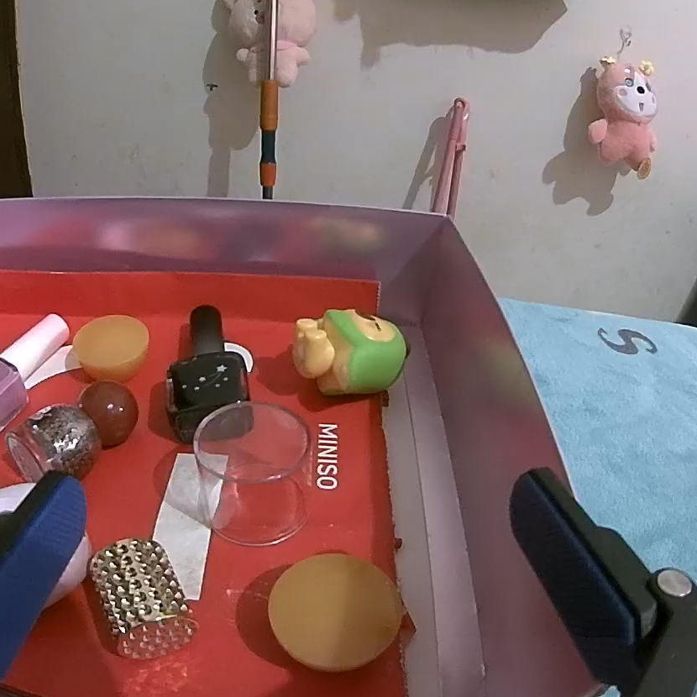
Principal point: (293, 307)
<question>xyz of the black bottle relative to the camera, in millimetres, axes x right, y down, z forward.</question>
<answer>(-38, 23, 206)</answer>
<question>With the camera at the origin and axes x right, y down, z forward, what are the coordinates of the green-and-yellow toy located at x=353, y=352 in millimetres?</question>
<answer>(23, 10, 207)</answer>
